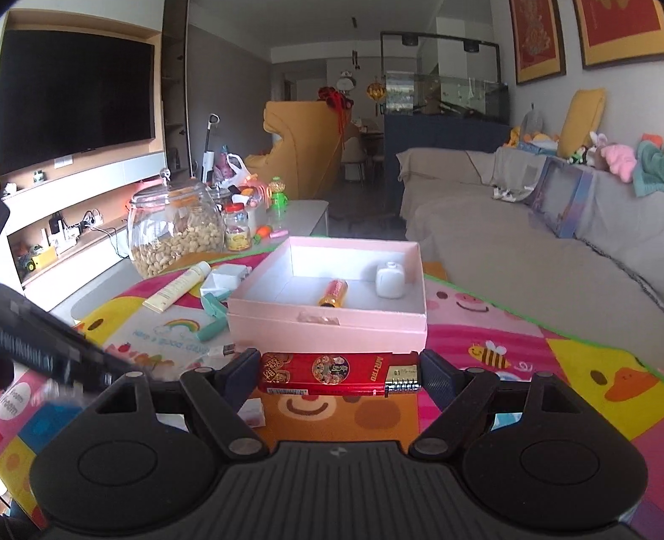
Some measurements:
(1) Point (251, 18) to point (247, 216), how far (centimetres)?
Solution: 407.5
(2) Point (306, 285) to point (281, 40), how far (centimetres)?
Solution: 549.8
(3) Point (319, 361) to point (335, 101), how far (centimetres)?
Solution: 212.6
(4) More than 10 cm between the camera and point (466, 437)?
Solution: No.
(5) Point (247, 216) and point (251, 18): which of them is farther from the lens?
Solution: point (251, 18)
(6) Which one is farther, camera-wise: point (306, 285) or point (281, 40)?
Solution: point (281, 40)
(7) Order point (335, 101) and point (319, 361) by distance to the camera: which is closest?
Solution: point (319, 361)
